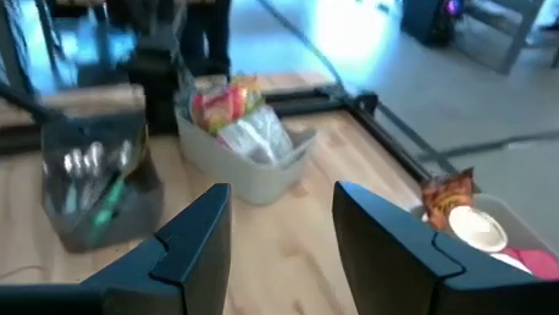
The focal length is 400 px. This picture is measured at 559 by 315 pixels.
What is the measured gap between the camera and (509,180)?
2108 millimetres

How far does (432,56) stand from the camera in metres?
3.31

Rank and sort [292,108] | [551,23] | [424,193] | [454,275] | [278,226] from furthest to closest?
[551,23]
[292,108]
[278,226]
[424,193]
[454,275]

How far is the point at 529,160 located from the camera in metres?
2.27

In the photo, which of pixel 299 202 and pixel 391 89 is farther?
pixel 391 89

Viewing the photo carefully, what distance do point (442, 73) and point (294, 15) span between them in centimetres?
149.9

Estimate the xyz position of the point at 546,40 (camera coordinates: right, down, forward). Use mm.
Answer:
(2098, -923, 3202)

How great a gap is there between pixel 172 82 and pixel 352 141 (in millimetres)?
333

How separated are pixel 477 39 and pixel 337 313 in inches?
142.39

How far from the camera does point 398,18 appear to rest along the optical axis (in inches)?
155.84

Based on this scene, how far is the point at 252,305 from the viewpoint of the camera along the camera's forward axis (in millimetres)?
452

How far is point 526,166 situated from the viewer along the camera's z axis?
222.4 centimetres

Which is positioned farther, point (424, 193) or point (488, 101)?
point (488, 101)

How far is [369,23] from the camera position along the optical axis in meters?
3.83

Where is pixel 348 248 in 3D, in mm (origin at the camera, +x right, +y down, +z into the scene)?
(18, 24, 107)

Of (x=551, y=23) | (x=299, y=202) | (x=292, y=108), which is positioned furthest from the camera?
(x=551, y=23)

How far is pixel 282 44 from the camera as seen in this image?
3216 millimetres

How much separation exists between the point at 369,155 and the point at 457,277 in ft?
2.13

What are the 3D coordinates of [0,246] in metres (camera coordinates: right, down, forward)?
(-0.341, 0.108, 0.465)

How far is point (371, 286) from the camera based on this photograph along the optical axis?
0.09 metres

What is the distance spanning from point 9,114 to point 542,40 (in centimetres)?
369.1

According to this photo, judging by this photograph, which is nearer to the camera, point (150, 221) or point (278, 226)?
point (150, 221)

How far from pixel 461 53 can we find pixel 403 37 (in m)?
0.51
